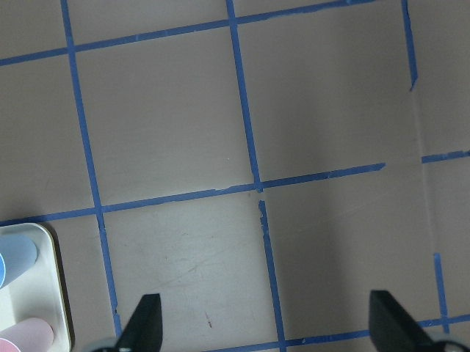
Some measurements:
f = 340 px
> Relative to where the hand is now, is the IKEA cup at (x=18, y=251) left or right?
A. right
B. left
B. left
> Does the TCP fall short of the IKEA cup at (x=18, y=251) after 0.6 m along its heading?
A. Yes
B. No
B. No
